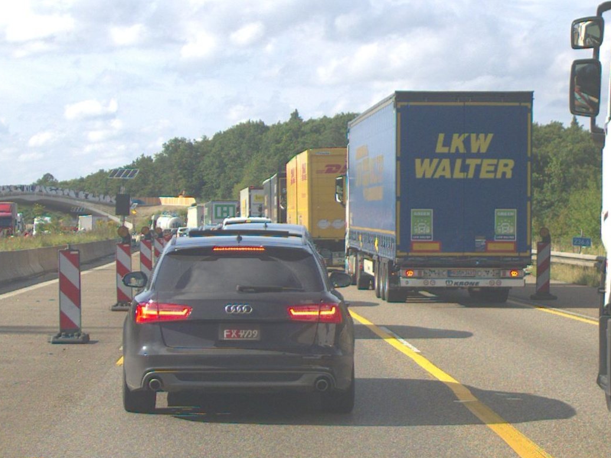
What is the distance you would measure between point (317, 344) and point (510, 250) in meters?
22.8

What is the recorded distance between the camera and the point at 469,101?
124 feet

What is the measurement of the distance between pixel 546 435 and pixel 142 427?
300 centimetres

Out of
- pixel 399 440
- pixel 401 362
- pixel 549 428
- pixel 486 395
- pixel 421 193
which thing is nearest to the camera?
pixel 399 440

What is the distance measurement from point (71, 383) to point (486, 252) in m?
19.4

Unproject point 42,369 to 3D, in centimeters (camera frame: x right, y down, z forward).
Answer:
(-270, 143, 2069)

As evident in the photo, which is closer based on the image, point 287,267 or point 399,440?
point 399,440

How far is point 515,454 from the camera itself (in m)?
13.6

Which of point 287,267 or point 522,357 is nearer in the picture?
point 287,267

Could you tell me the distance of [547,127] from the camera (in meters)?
37.5

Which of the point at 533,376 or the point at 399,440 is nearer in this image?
the point at 399,440

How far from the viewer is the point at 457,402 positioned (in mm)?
17559

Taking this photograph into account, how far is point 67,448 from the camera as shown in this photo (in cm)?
1366

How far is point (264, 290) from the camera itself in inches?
601

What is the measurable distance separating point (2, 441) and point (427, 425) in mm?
3370

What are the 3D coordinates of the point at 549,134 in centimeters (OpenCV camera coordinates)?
(453, -175, 3780)

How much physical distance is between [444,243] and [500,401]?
20.1m

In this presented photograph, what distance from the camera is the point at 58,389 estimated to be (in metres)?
18.4

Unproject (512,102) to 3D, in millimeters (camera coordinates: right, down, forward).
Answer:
(3841, -2320, 37657)

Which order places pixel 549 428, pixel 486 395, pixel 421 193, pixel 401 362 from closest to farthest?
pixel 549 428 → pixel 486 395 → pixel 401 362 → pixel 421 193

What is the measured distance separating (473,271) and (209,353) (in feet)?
76.1

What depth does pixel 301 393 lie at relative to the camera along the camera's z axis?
15506mm

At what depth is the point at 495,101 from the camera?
37704mm
